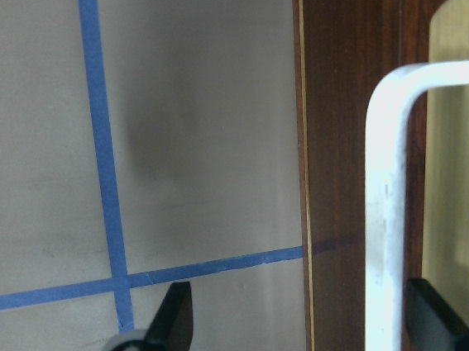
Seen from the wrist camera, the white bar handle @ (394, 97) is offset from the fingertips by 1.1 inches to the right.
According to the wrist camera, the white bar handle @ (394, 97) sits relative to the claw's center line at 3.1 inches up.
